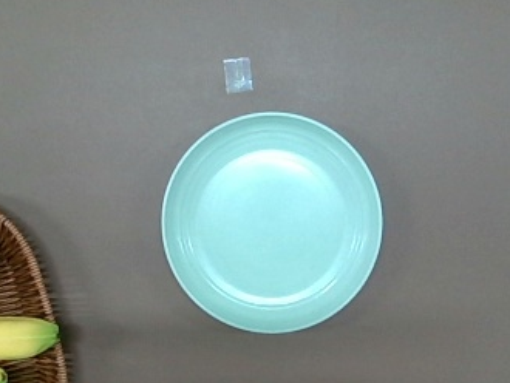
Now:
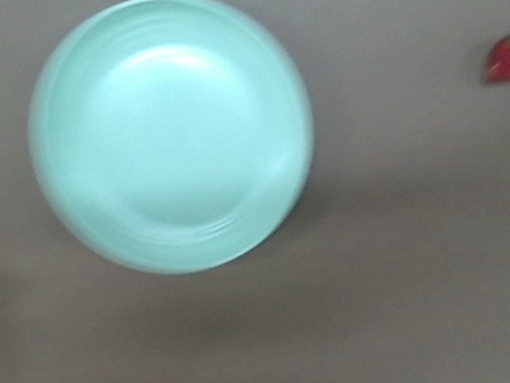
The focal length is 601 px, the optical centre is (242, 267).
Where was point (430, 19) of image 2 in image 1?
[482, 147]
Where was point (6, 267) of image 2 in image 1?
[113, 318]
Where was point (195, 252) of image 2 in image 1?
[277, 318]
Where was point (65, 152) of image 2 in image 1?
[181, 225]
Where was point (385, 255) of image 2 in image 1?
[435, 336]
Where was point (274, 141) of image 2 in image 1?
[351, 232]
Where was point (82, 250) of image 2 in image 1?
[179, 309]
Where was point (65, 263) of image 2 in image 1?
[163, 318]
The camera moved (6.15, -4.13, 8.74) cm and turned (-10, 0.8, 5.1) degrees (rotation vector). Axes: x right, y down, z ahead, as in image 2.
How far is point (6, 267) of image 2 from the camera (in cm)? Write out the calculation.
Match in image 1: (113, 318)
Lens distortion: small
Corrected for the turn = (113, 318) rotated by (10, -0.8, -5.1) degrees = (105, 225)
Disparity in x = 105 − 6 = 99 px
Pixels from centre = 105 − 242 = -137 px
Depth = (focal length × move right − pixels from centre × move ahead) ÷ disparity = (601 × 6.15 − (-137) × 8.74) ÷ 99 = (3696.15 − (-1197.38)) ÷ 99 = 4893.53 ÷ 99 = 49.4 cm
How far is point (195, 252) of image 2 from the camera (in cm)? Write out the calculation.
Match in image 1: (277, 318)
Lens distortion: small
Corrected for the turn = (277, 318) rotated by (10, -0.8, -5.1) degrees = (268, 210)
Disparity in x = 268 − 195 = 73 px
Pixels from centre = 268 − 242 = 26 px
Depth = (focal length × move right − pixels from centre × move ahead) ÷ disparity = (601 × 6.15 − 26 × 8.74) ÷ 73 = (3696.15 − 227.24) ÷ 73 = 3468.91 ÷ 73 = 47.5 cm
